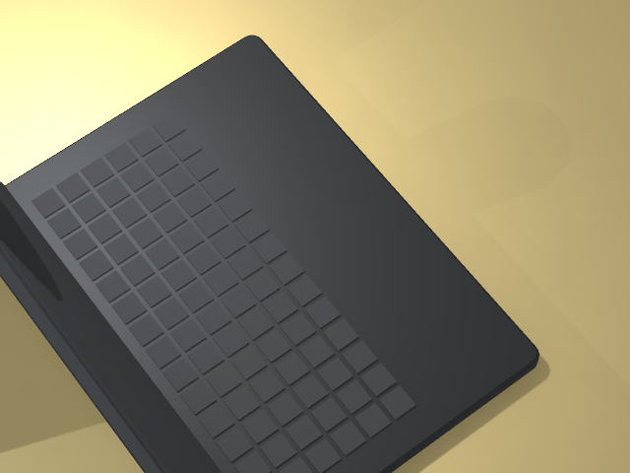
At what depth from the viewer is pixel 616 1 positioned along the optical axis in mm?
1128

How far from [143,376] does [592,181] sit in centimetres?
32.7

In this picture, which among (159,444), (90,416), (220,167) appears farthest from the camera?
(220,167)

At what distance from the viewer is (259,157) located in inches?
41.72

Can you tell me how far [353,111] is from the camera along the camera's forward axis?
1089 mm

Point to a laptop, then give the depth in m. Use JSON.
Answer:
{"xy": [250, 284], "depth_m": 1.015}

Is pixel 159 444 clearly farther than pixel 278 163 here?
No

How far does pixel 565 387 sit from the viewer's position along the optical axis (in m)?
0.992

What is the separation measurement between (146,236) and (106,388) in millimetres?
247

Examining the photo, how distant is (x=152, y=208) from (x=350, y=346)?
161 mm

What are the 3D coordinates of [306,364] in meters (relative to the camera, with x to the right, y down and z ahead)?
(-0.005, 0.079, 0.990)

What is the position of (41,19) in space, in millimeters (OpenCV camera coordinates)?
(-192, -153, 1130)

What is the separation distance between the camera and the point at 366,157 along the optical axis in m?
1.060

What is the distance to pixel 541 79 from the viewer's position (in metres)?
1.099

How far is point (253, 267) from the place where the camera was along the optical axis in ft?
3.348

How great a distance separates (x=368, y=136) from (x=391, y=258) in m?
0.100

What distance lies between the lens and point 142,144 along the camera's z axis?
41.92 inches

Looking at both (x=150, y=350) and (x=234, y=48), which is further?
(x=234, y=48)
